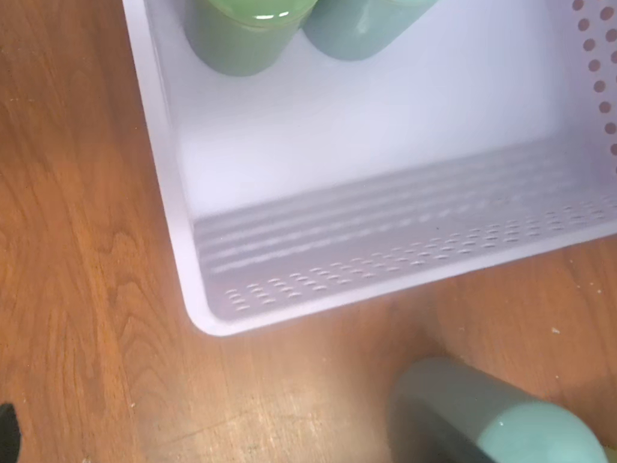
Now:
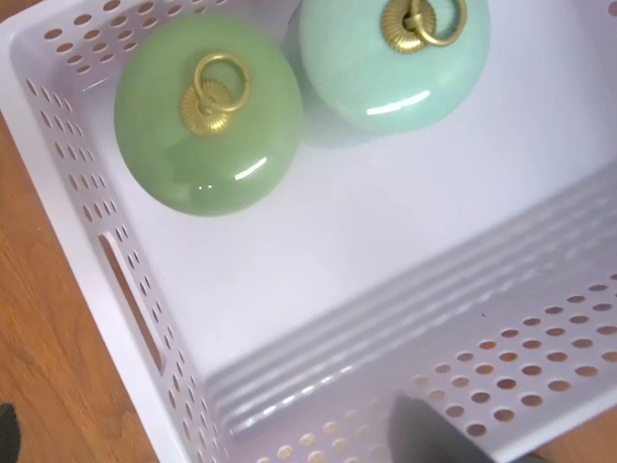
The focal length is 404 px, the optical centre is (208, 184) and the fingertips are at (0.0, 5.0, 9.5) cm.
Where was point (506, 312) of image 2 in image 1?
[457, 228]
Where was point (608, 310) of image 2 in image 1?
[538, 239]
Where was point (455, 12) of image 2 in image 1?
out of view
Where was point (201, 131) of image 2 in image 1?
out of view
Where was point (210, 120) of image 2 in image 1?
out of view
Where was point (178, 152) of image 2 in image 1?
out of view
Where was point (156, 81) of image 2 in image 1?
out of view
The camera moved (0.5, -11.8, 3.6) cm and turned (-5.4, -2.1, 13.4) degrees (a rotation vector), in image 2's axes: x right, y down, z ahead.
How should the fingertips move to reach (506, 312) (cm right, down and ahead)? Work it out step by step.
Same point in image 1: (457, 228)
Lens distortion: small
Without the rotation = (457, 228) rotated by (5.4, 2.1, -13.4) degrees = (477, 129)
Shift in y = 129 - 312 = -183 px
Pixels from centre = 129 - 184 = -55 px
Depth = (focal length × move down - pixels from centre × move ahead) / shift = (404 × (-11.8) - (-55) × 3.6) / (-183) = (-4767.2 - (-198)) / (-183) = -4569.2 / (-183) = 25.0 cm
Right of the camera ≈ 18.5 cm
Down from the camera ≈ 7.4 cm
From the fingertips = (right, down, depth) - fingertips = (18.5, 7.4, 25.0) - (0.0, 5.0, 9.5) = (18.5, 2.4, 15.5) cm
Would the fingertips close on that exact spot? no
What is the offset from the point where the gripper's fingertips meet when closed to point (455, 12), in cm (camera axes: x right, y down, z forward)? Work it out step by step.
Same point in image 1: out of view, so can't triangulate
Estimated depth ≈ 16.4 cm
Right of the camera ≈ 10.0 cm
Down from the camera ≈ -6.5 cm
From the fingertips = (right, down, depth) - fingertips = (10.0, -6.5, 16.4) - (0.0, 5.0, 9.5) = (10.0, -11.5, 6.9) cm
Would the fingertips close on that exact spot? no
